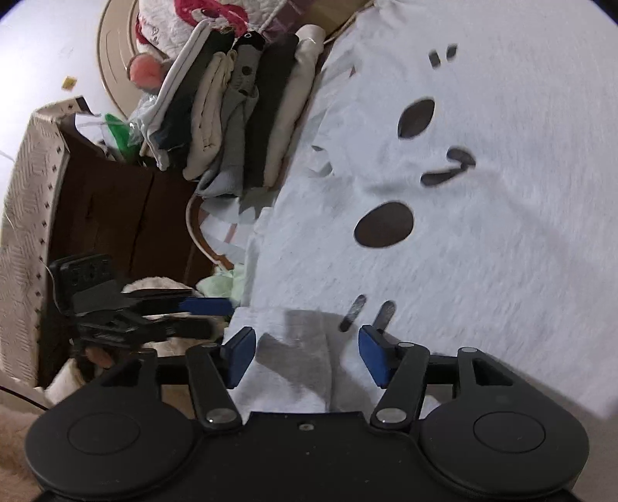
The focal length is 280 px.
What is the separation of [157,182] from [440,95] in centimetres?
83.9

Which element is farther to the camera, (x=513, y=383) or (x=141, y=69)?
(x=141, y=69)

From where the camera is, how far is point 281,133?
18.72 inches

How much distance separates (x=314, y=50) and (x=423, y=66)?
0.361 meters

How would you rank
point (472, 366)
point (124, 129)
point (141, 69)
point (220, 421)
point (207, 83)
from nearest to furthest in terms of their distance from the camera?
point (220, 421)
point (472, 366)
point (207, 83)
point (141, 69)
point (124, 129)

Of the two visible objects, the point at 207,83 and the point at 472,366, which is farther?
the point at 207,83

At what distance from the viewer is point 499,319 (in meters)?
0.105

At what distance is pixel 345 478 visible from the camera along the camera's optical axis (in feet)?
0.130

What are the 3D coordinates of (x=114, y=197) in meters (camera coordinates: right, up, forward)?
(-0.564, 0.198, 0.691)

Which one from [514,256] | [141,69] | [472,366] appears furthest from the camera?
[141,69]

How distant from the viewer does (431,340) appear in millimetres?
128

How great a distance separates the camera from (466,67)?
14.9 centimetres

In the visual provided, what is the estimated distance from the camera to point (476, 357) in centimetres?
7.8

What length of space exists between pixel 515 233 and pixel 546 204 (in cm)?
2.4

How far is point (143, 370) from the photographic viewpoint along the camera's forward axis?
0.069 m

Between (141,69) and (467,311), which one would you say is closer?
(467,311)

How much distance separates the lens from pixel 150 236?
2.526ft

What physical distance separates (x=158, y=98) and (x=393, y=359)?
461mm

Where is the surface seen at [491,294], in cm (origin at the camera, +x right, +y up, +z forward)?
(8.6, -1.4, 11.2)

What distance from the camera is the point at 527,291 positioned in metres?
0.098

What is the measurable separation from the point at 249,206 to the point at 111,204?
47.1 cm

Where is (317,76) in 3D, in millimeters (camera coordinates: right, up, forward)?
(22, 361, 466)

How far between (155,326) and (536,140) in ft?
0.992
